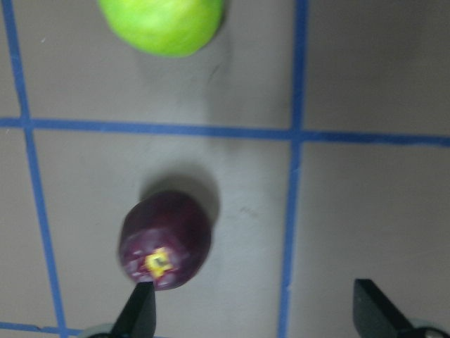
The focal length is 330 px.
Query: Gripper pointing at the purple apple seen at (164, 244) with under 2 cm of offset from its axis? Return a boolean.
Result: false
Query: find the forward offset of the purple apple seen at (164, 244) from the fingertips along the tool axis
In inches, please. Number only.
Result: 3.4
